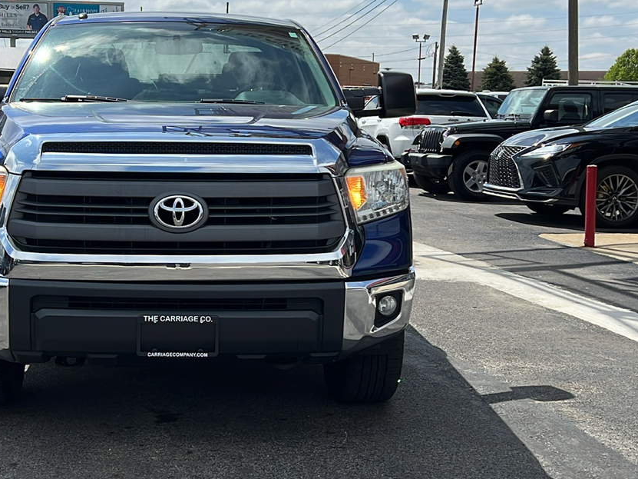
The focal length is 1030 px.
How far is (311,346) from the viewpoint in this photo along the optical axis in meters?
3.99

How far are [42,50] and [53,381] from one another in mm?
1839

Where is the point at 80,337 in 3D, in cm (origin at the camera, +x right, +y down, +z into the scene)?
(-90, 37, 383)

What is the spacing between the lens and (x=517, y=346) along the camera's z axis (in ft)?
20.9

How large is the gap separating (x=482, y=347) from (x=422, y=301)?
4.63ft

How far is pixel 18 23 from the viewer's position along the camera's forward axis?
67.5 meters

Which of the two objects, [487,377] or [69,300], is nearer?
[69,300]

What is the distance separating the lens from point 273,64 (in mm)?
5585

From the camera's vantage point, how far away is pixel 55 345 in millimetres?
3847

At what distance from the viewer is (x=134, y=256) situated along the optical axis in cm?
386

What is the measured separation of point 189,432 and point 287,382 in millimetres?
943

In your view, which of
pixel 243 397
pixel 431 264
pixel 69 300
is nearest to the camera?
pixel 69 300

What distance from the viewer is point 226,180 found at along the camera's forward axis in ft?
12.9

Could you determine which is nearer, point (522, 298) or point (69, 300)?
point (69, 300)

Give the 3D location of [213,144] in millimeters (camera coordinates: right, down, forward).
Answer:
(-414, -370, 3988)

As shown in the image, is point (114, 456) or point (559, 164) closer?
point (114, 456)

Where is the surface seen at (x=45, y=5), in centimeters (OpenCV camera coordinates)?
(-1836, -1573, 6725)

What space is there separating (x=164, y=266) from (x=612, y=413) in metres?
2.38

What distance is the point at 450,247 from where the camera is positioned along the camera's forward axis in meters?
11.0

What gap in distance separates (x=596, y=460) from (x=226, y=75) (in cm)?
262

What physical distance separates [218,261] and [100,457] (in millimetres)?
934

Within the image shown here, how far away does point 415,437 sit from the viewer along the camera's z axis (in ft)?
14.6

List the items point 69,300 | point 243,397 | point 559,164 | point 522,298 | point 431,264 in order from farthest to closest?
point 559,164, point 431,264, point 522,298, point 243,397, point 69,300
